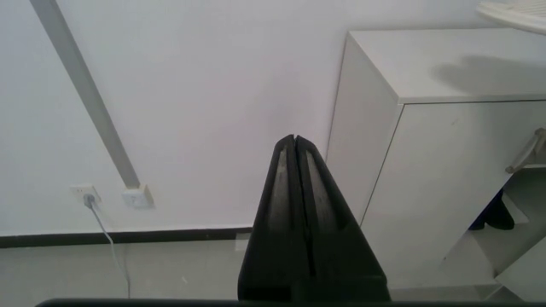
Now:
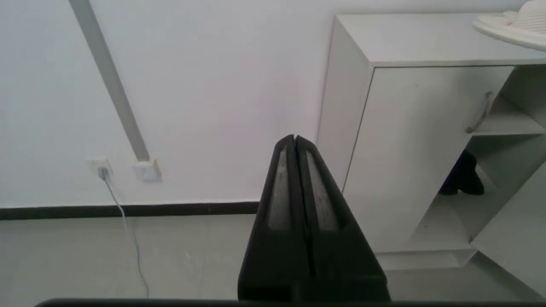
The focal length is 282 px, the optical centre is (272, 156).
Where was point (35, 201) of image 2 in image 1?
[16, 229]
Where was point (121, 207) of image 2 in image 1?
[108, 235]
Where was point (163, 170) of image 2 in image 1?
[155, 196]
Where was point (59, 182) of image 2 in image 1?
[41, 209]
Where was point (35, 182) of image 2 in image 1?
[15, 210]
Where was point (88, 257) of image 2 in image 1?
[72, 292]
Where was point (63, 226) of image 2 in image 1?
[47, 255]
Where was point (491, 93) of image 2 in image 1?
[542, 130]
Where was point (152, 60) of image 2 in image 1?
[140, 82]
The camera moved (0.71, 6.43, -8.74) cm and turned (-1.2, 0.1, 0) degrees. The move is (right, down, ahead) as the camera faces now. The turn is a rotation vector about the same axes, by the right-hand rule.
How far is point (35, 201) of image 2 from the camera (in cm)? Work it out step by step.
Same point in image 1: (16, 229)
Lens distortion: small
With the camera's turn undone = (16, 229) rotated by (1.2, -0.1, 0) degrees = (16, 223)
Shift in y = 223 − 201 = 22 px
Pixels from centre = 223 − 156 = 67 px
Depth = (focal length × move down − pixels from centre × move ahead) / shift = (282 × 6.43 − 67 × (-8.74)) / 22 = (1813.26 − (-585.58)) / 22 = 2398.84 / 22 = 109.0 cm
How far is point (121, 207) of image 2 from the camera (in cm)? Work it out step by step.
Same point in image 1: (108, 235)
Lens distortion: small
With the camera's turn undone = (108, 235) rotated by (1.2, -0.1, 0) degrees = (108, 229)
Shift in y = 229 − 207 = 22 px
Pixels from centre = 229 − 156 = 73 px
Depth = (focal length × move down − pixels from centre × move ahead) / shift = (282 × 6.43 − 73 × (-8.74)) / 22 = (1813.26 − (-638.02)) / 22 = 2451.28 / 22 = 111.4 cm
